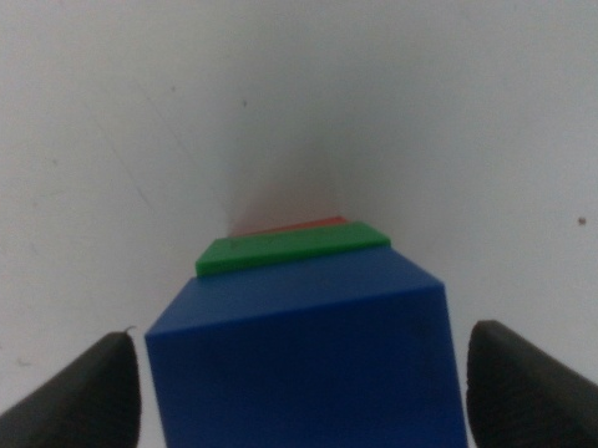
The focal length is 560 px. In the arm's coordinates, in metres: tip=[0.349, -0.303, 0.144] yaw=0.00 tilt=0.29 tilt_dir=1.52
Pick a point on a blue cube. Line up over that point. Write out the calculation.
Blue cube: pixel (304, 361)
Where the gripper would land: (309, 362)
Offset right in the picture ≈ -0.001 m
Offset up in the picture ≈ 0.000 m
Picture right, in the arm's axes = (cos(yaw), sin(yaw)) = (cos(0.00), sin(0.00)) = (1.000, 0.000)
Picture up, in the arm's axes = (-sin(yaw), cos(yaw)) = (0.000, 1.000)
Move = offset right × picture right + offset up × picture up = -0.001 × (1.000, 0.000) + 0.000 × (0.000, 1.000) = (-0.001, 0.000) m
New position = tip + move = (0.349, -0.303) + (-0.001, 0.000) = (0.348, -0.303) m
Length of the move = √((-0.001)² + 0.000²) = 0.001 m
Lined up to begin with (within 0.02 m)? 0.001 < 0.02, so yes
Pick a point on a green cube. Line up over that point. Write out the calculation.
Green cube: pixel (292, 249)
Where the gripper would land: (309, 362)
Offset right in the picture ≈ -0.001 m
Offset up in the picture ≈ 0.014 m
Picture right, in the arm's axes = (cos(yaw), sin(yaw)) = (cos(0.00), sin(0.00)) = (1.000, 0.000)
Picture up, in the arm's axes = (-sin(yaw), cos(yaw)) = (0.000, 1.000)
Move = offset right × picture right + offset up × picture up = -0.001 × (1.000, 0.000) + 0.014 × (0.000, 1.000) = (-0.001, 0.014) m
New position = tip + move = (0.349, -0.303) + (-0.001, 0.014) = (0.348, -0.289) m
Length of the move = √((-0.001)² + 0.014²) = 0.014 m
Lined up to begin with (within 0.02 m)? 0.014 < 0.02, so yes
